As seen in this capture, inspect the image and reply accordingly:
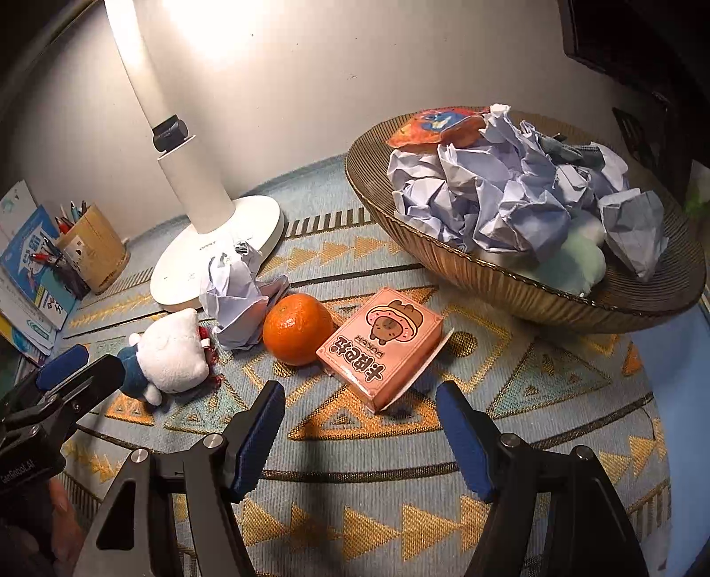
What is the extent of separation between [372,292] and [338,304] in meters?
0.023

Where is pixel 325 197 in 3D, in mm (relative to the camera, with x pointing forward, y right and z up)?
(264, -34, 121)

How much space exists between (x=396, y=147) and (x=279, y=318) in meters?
0.112

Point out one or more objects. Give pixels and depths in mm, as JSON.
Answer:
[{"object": "pink card box", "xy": [382, 346], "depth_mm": 130}]

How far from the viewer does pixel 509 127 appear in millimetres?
80

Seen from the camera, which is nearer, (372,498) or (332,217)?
(372,498)

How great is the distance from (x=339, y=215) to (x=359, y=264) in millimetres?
73

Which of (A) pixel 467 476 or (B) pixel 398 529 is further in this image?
(B) pixel 398 529

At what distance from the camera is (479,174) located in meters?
0.103

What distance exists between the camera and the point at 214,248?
0.737ft

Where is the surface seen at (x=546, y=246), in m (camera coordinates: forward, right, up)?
(0.087, 0.074, 0.027)

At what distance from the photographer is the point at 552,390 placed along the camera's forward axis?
11.5 cm

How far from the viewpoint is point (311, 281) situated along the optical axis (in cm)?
19.4

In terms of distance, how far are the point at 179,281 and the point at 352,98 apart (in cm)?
24.7

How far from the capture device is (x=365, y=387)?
0.120 meters

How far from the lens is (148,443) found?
0.137m

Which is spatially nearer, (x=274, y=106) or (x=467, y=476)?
(x=467, y=476)

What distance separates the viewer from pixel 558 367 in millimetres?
121
